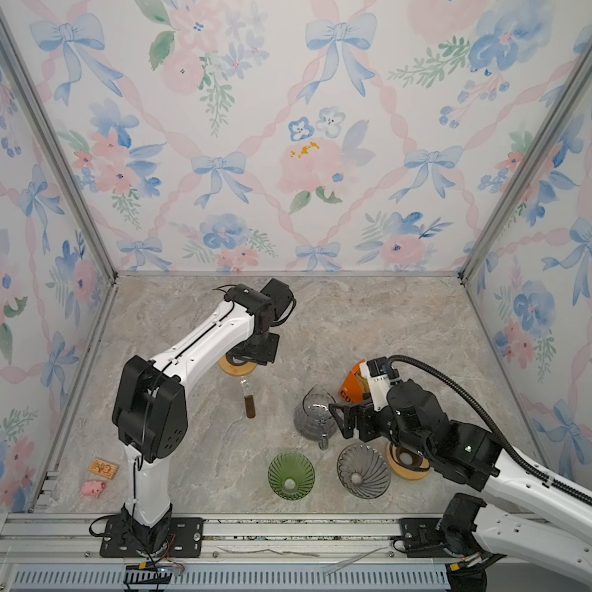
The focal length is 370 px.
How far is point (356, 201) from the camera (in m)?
1.085
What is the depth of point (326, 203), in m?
1.085
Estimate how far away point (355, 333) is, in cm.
109.9
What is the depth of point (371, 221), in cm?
113.8
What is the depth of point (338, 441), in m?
0.892
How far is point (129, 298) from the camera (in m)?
1.181
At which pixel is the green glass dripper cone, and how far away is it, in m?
(291, 476), 0.827 m
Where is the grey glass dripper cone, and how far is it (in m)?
(362, 468), 0.820 m
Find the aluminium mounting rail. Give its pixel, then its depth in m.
(341, 545), 0.754 m
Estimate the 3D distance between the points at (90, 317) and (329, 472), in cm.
85.4
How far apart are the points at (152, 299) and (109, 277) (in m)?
0.206
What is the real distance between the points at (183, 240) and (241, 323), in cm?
67.1
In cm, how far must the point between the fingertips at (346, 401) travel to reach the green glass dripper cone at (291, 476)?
21.7
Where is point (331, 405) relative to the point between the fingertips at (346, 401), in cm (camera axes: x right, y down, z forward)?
-3.9, -0.1, -3.8
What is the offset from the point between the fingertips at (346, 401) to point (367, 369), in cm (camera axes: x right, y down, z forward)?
2.1, -8.0, -8.3
